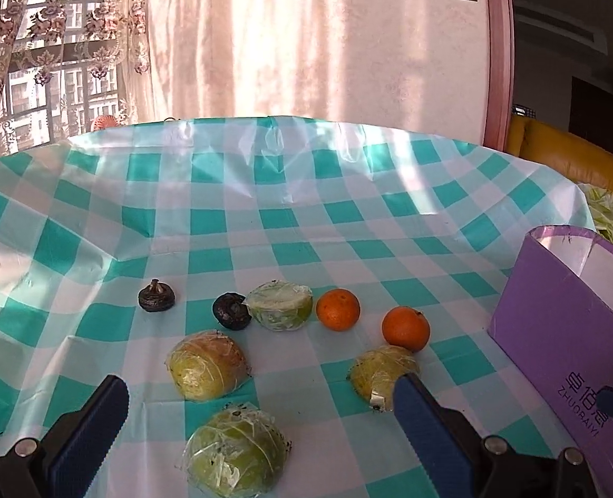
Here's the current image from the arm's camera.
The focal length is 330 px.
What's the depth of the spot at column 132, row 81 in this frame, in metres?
Approx. 1.035 metres

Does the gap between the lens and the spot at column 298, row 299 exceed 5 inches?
Yes

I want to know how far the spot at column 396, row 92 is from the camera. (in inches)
Approx. 34.3 inches

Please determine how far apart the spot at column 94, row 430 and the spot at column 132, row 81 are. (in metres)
Approx. 1.361 metres

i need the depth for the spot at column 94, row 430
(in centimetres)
Approx. 6.5 centimetres

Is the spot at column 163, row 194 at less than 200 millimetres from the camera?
No

